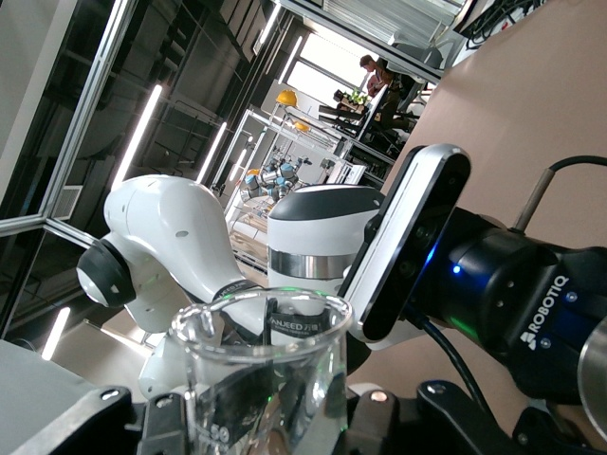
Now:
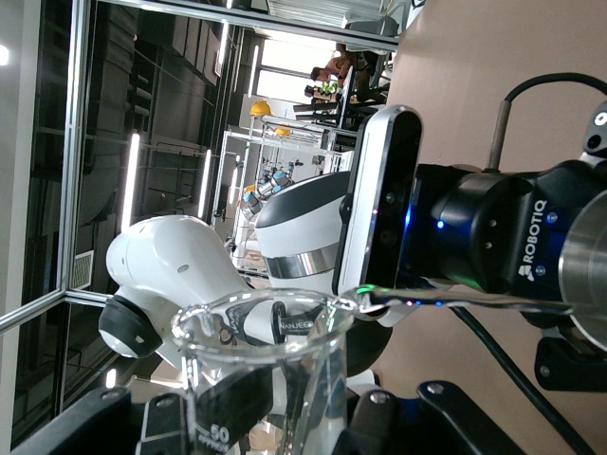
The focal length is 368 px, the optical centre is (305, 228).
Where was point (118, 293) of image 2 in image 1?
[106, 237]
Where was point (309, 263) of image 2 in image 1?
[312, 266]
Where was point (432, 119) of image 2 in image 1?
hidden
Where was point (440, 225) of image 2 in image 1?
[456, 270]
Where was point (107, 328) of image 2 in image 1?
[86, 269]
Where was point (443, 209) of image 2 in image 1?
[463, 255]
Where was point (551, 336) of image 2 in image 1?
[537, 408]
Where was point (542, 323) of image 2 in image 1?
[530, 392]
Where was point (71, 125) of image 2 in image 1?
[101, 58]
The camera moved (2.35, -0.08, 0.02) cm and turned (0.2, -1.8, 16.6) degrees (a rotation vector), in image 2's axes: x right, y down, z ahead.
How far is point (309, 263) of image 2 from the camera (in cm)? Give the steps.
Match in image 1: (312, 266)
Lens distortion: small
Corrected for the turn = (312, 266) rotated by (-0.2, 1.8, -16.6) degrees = (334, 262)
Shift in x = 334 − 309 = 25 px
Pixels from centre = 334 − 305 = 29 px
Depth = (focal length × move right − pixels from centre × move ahead) / shift = (368 × 2.35 − 29 × 0.02) / 25 = (864.8 − 0.58) / 25 = 864.22 / 25 = 34.6 cm
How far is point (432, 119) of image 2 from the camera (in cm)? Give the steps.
Match in image 1: hidden, so can't triangulate
Depth by eye ≈ 78.9 cm
